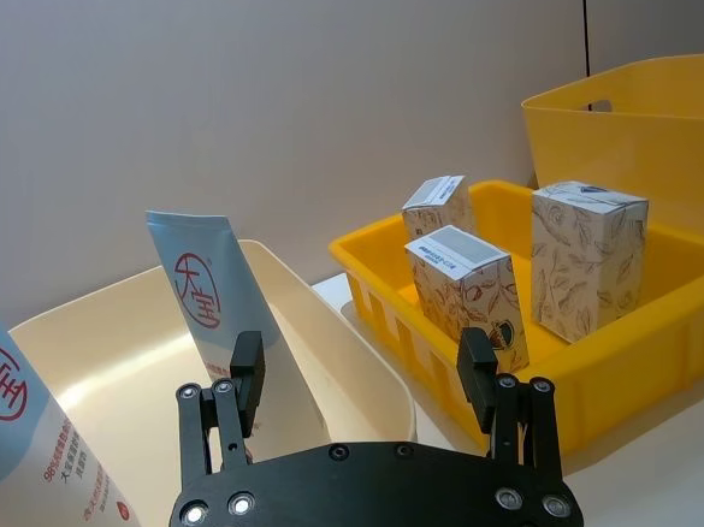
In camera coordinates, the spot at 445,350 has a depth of 0.249 meters.
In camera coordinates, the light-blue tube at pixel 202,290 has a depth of 0.213 meters.
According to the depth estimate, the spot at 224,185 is 0.447 meters from the camera.
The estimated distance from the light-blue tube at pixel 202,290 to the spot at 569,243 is 0.221 meters.
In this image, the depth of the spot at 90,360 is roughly 0.431 meters.
